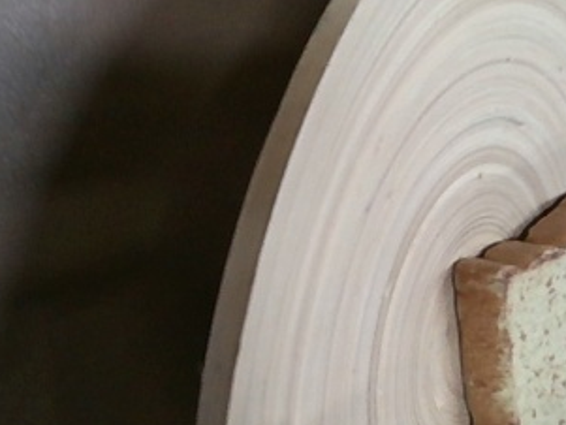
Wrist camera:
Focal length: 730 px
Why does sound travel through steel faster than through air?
Steel is much stiffer than air, so vibrations pass along it more quickly.

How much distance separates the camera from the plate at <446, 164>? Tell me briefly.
The depth is 8.0 inches.

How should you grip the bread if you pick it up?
Gently, so it isn't squashed.

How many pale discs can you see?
I can see one pale disc, partly out of view.

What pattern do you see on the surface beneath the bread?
It has many fine curved lines, like rings nested inside one another.

